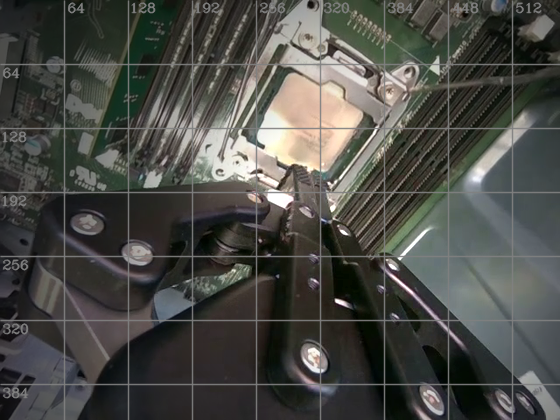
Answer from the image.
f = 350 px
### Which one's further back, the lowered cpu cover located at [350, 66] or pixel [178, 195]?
the lowered cpu cover located at [350, 66]

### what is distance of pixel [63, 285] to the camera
6.6 centimeters.

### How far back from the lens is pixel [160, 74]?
It's about 16.3 centimeters away.

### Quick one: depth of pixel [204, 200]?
It's roughly 9.8 centimeters from the lens.

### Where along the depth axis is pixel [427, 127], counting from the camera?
It's about 18.0 centimeters away.

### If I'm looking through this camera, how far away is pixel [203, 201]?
The camera is 9.7 centimeters from pixel [203, 201].

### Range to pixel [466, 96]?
Close to 17.1 centimeters.

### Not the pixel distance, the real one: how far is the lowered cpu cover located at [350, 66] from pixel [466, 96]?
Approximately 6.1 centimeters.

